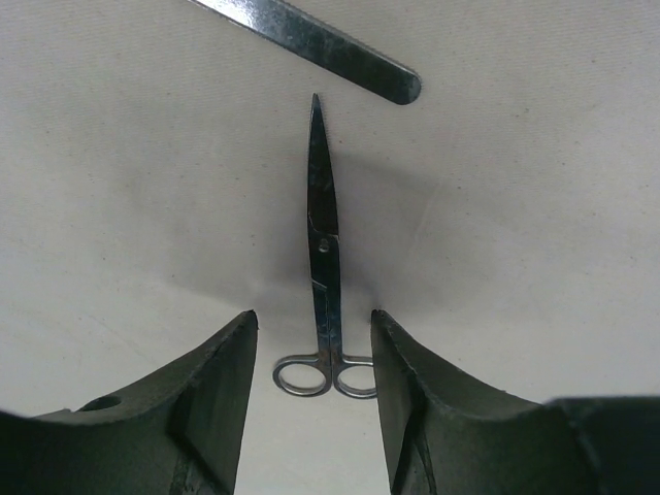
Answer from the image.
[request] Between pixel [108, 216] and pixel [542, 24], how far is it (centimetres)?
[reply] My estimate is 13.6 centimetres.
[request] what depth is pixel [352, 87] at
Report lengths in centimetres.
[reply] Looks like 10.3 centimetres.
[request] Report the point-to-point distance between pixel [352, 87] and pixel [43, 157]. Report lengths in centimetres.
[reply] I'd say 9.5 centimetres.
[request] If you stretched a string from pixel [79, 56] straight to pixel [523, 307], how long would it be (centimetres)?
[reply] Approximately 15.9 centimetres.
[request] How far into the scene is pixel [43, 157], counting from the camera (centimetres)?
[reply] Depth: 12.0 centimetres.
